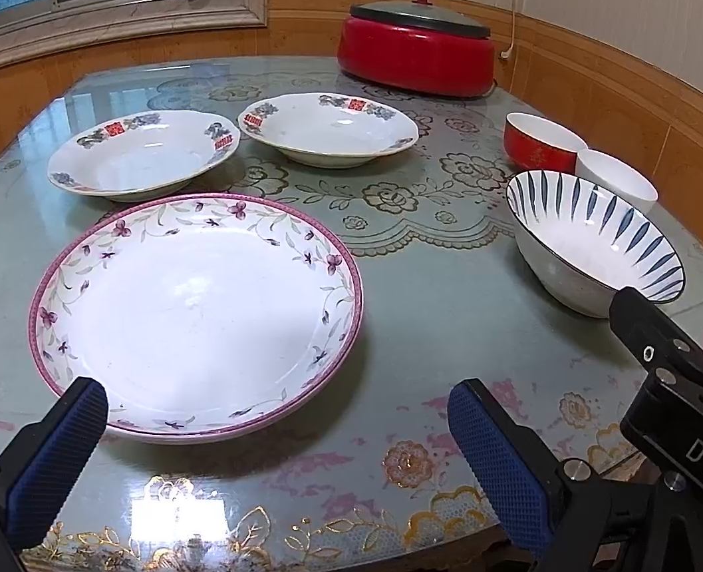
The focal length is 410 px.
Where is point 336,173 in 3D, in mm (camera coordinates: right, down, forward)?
(-14, -117, 418)

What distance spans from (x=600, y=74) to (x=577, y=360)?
1.434 m

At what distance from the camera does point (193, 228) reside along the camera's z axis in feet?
0.992

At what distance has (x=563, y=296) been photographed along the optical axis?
0.924 ft

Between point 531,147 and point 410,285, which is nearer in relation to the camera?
point 410,285

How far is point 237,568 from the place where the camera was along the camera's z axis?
0.489ft

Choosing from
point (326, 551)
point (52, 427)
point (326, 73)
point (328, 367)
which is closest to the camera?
point (52, 427)

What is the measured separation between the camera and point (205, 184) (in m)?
0.377

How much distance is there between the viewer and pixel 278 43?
1330 mm

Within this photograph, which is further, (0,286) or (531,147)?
(531,147)

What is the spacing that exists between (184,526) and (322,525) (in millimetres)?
66

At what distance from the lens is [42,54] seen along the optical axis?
1.021 m

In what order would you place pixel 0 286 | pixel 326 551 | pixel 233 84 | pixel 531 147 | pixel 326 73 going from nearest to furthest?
pixel 326 551 → pixel 0 286 → pixel 531 147 → pixel 233 84 → pixel 326 73

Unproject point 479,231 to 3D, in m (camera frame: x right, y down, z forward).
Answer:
(0.122, -0.049, 0.370)

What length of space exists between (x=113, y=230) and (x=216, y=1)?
4.447 ft

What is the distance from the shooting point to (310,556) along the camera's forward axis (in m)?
0.160

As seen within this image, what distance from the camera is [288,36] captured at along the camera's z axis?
132.0 cm

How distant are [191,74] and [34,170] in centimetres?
43.0

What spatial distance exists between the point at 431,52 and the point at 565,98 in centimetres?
111.2

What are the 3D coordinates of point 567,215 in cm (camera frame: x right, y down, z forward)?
(22.1, -6.6, 36.7)

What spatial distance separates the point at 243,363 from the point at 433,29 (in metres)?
0.659

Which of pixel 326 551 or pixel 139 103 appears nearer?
pixel 326 551

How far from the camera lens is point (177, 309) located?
246mm
